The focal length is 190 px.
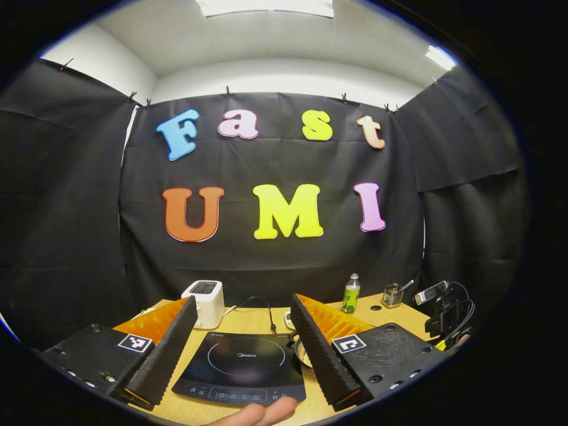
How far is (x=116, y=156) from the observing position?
2.134 feet

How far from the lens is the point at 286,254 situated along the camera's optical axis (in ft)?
2.800

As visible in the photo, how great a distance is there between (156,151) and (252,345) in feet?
3.607

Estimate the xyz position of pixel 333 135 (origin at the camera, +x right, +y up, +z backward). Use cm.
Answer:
(32.1, 52.8, -104.7)

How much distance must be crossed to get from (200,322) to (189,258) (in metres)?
0.384

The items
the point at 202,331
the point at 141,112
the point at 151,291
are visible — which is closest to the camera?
the point at 202,331

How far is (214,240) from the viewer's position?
803mm

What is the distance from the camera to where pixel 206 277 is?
2.491ft

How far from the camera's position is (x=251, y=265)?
81.5 centimetres

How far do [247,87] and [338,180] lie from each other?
3.047 feet

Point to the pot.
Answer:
(302, 354)

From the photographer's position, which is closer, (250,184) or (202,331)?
(202,331)

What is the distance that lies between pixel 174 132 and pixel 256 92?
2.043 feet

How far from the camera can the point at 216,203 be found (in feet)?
2.748

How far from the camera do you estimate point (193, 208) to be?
811 mm

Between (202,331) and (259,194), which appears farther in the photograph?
(259,194)

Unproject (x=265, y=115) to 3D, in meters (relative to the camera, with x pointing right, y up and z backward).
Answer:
(-0.079, 0.653, -0.975)

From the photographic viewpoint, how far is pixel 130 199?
28.62 inches

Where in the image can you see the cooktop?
[242,367]
